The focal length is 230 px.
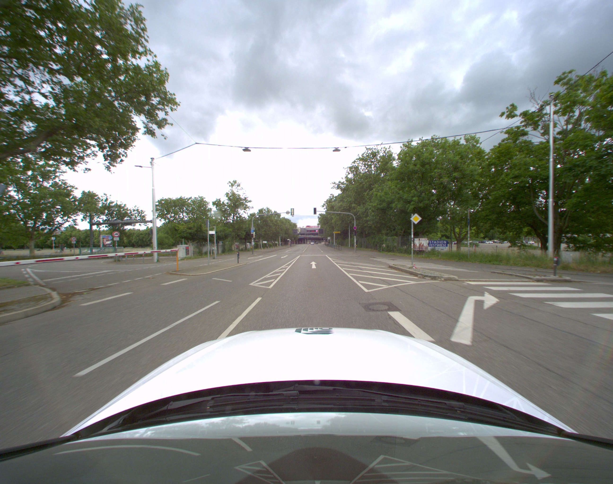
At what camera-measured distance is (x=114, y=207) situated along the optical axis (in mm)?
38263

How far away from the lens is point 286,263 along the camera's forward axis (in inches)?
693

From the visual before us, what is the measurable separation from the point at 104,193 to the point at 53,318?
151 feet

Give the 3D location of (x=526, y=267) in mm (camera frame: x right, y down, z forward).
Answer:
(14323, 1744, 15263)

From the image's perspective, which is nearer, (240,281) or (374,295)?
(374,295)

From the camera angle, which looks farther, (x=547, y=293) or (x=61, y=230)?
(x=61, y=230)

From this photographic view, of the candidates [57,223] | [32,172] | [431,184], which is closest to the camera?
[32,172]

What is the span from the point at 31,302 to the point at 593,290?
17309 mm

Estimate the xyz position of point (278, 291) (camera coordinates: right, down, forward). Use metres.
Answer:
(-1.02, 1.60, 7.26)

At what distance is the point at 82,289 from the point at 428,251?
83.4ft

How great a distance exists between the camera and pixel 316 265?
15.8m

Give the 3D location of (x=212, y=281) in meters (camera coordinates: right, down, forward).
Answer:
(-4.14, 1.70, 9.69)

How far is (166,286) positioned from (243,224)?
29393mm

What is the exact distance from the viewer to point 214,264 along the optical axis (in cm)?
1793

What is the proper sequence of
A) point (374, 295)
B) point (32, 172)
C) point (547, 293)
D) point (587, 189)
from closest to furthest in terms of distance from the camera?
1. point (374, 295)
2. point (547, 293)
3. point (32, 172)
4. point (587, 189)

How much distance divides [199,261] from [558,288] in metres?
23.9

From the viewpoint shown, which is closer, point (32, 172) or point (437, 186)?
point (32, 172)

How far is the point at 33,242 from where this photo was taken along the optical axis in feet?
102

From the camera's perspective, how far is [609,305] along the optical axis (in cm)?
591

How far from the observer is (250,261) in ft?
65.0

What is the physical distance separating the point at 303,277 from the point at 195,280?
4680 millimetres

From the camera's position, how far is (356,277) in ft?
32.8

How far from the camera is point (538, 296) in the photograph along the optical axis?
6.62m
